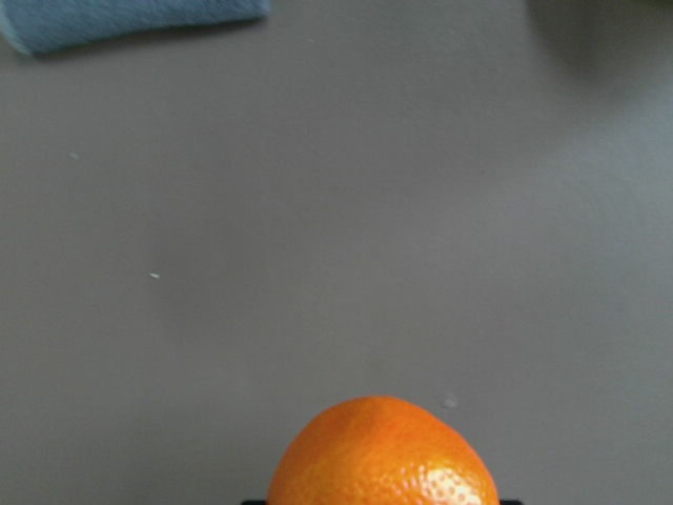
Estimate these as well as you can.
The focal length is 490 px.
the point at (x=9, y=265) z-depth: 23 centimeters
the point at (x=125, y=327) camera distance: 23 centimeters
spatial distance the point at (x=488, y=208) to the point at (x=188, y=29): 16 centimeters
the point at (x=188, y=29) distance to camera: 23 centimeters
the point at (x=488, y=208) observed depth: 21 centimeters
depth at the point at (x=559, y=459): 21 centimeters
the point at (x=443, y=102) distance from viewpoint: 22 centimeters
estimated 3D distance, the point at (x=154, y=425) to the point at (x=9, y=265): 10 centimeters
